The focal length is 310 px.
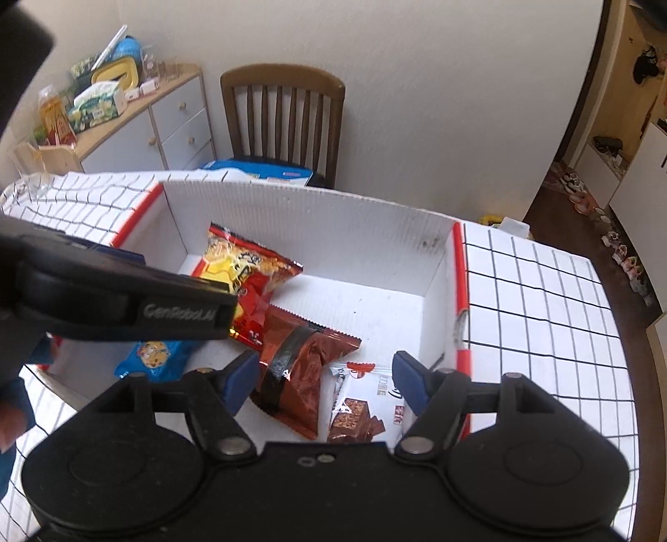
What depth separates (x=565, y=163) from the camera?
203.4 cm

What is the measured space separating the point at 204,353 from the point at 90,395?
0.387 ft

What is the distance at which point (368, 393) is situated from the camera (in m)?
0.227

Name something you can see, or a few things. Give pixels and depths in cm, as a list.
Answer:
- white chocolate wafer pack (359,409): 21.9 cm
- sideboard (167,117): 74.6 cm
- box (334,225): 26.7 cm
- brown Oreo bag (300,371): 20.9 cm

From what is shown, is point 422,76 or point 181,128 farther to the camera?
point 181,128

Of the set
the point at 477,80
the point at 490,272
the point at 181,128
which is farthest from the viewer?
the point at 181,128

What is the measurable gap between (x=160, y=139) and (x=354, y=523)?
0.986 metres

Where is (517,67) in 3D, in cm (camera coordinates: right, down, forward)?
(58.0, -66.0, 63.6)

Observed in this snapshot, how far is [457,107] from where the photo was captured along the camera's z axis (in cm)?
81.1

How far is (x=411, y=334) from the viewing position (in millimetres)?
290

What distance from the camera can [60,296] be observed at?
0.202 ft

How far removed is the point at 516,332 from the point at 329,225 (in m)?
0.232

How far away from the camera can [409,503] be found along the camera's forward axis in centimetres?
4.2

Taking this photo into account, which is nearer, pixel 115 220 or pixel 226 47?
pixel 115 220

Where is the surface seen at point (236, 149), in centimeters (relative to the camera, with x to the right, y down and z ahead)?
(-34.0, -50.7, 105.8)

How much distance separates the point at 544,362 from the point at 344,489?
32.7 centimetres

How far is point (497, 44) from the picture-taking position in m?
0.600

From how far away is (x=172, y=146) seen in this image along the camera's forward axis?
2.676ft
